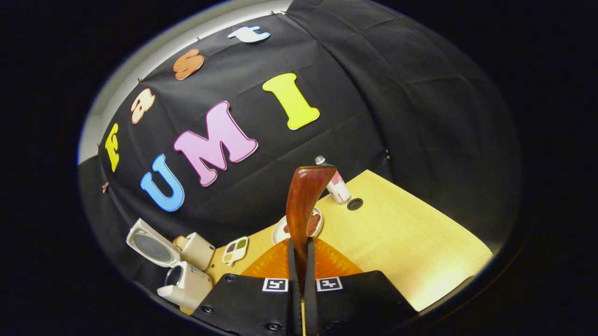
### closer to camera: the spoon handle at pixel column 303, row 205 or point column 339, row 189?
The spoon handle at pixel column 303, row 205, it seems.

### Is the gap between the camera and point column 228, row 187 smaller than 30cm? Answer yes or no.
No

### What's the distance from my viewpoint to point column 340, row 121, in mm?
The camera is 650mm from point column 340, row 121.

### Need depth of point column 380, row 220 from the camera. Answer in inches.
Roughly 12in from the viewpoint.

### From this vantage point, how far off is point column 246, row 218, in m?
The depth is 0.70m.

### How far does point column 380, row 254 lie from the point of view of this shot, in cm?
Point column 380, row 254 sits about 23cm away.

